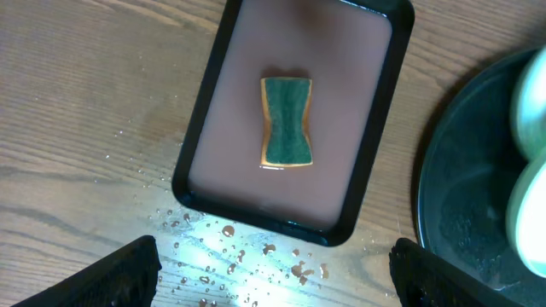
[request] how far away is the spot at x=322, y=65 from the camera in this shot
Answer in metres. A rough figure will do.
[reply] 0.31 m
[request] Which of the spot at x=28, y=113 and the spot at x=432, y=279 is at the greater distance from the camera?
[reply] The spot at x=28, y=113
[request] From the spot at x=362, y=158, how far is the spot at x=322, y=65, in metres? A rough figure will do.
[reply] 0.11 m
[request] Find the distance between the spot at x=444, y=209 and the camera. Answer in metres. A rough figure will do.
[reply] 0.32 m
